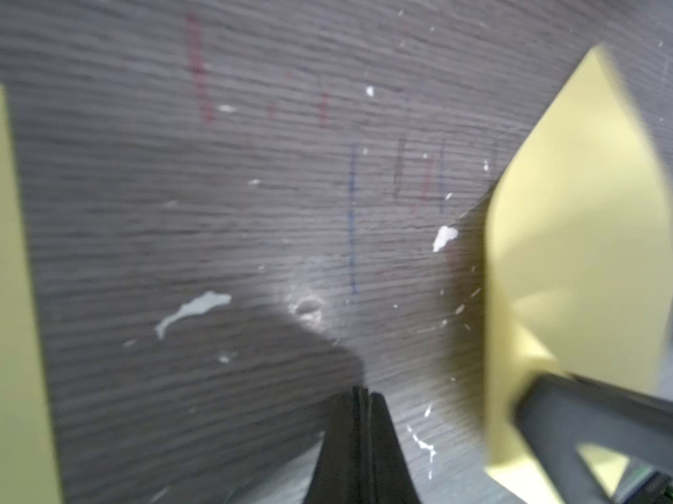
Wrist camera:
If I'm looking through this camera, how far away is point (471,67)? 3.5 inches
is the camera less than 4.7 inches away from point (291,25)
Return a boolean. True
Is point (105,438) or point (526,15) the nearer one? Point (105,438)
Is the camera more than 7 inches away from point (234,427)? Return a boolean. False
What's the depth to point (173,433)? 3.0 inches
Depth estimate for point (362,253), please. 3.5 inches
How far from point (105,438) is point (526,15)? 6.1 inches
